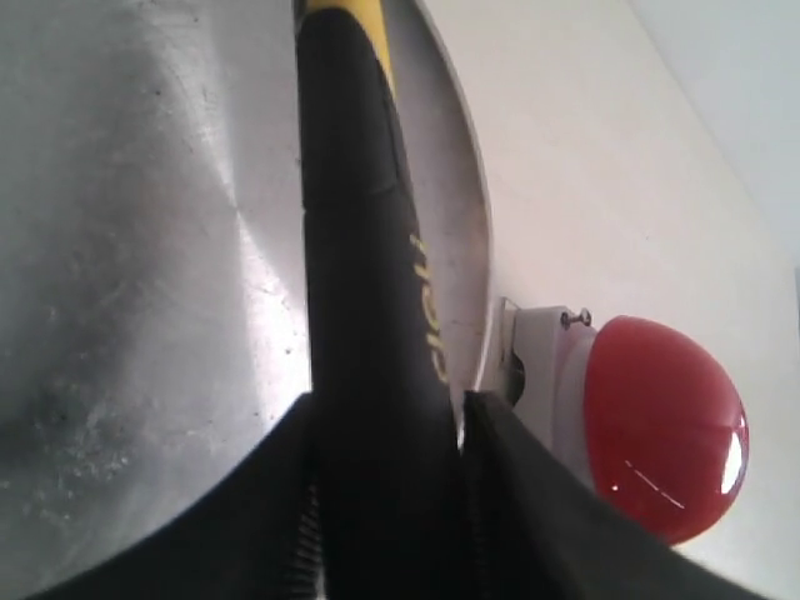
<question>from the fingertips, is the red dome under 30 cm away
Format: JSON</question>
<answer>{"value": true}</answer>
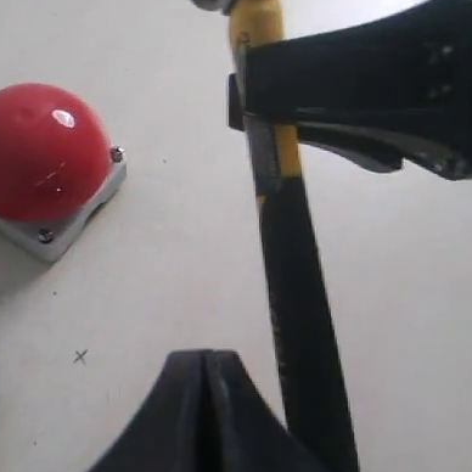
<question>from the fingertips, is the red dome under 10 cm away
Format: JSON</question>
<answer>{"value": false}</answer>
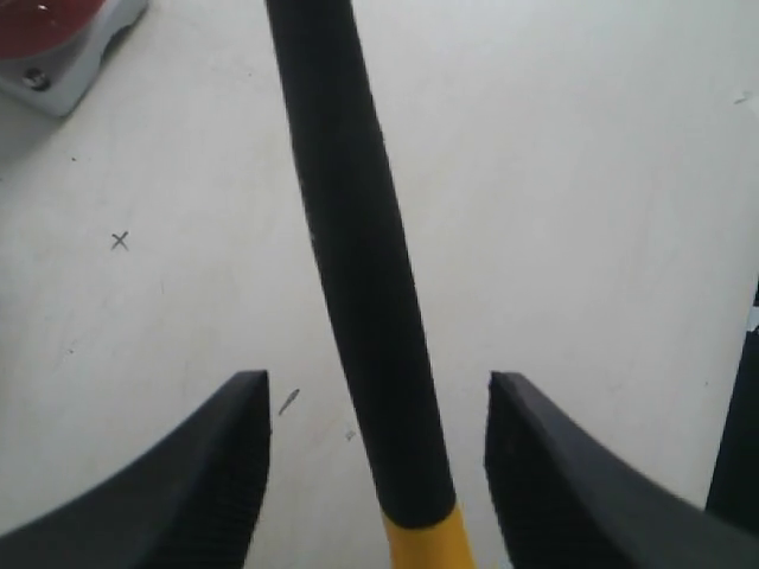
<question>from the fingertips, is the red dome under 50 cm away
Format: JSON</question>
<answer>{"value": true}</answer>
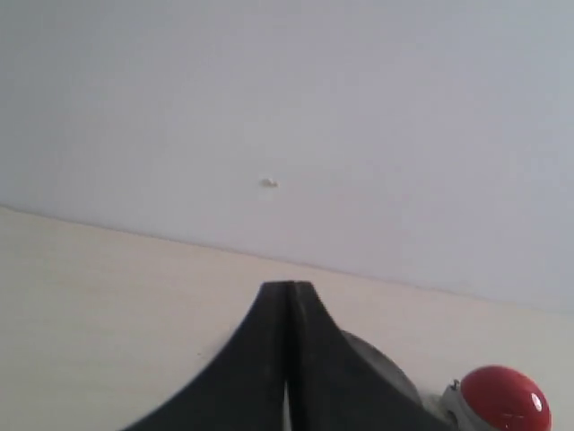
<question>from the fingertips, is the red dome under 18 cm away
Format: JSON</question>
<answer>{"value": false}</answer>
